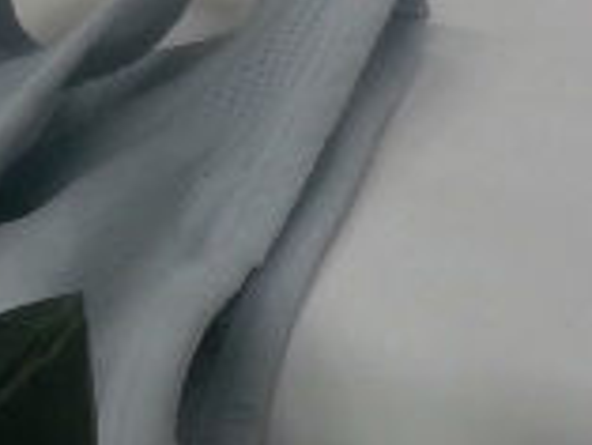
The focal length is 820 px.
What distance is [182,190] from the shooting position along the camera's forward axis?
20.3 cm

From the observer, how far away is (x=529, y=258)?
0.644ft

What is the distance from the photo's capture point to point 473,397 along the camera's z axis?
0.573ft

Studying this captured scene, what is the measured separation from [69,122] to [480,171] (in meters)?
0.109

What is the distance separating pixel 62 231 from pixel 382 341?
75 millimetres

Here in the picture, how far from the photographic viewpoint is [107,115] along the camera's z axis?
0.225m

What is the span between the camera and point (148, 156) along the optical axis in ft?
0.669

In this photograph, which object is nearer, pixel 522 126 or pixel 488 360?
pixel 488 360

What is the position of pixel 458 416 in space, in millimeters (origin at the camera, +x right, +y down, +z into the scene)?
(35, 42, 173)

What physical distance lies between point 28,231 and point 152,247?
0.091 ft

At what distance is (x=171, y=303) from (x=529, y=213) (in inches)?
3.66

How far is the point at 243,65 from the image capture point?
8.89 inches

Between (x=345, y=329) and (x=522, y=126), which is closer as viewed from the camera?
(x=345, y=329)

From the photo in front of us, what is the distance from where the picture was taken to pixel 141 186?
19.5cm

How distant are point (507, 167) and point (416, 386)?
0.069 meters

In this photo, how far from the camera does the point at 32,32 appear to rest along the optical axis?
0.938ft

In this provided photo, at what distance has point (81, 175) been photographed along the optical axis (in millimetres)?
201

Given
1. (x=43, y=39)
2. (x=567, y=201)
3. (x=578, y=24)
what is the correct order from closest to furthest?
(x=567, y=201)
(x=578, y=24)
(x=43, y=39)

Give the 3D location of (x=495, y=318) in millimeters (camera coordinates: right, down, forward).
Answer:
(46, 22, 187)

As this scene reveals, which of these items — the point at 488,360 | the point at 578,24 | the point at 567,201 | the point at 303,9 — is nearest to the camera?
the point at 488,360

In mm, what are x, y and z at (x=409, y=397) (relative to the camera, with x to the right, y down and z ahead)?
(25, 39, 177)

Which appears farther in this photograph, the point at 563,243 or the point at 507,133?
the point at 507,133

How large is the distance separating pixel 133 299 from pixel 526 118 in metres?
0.119
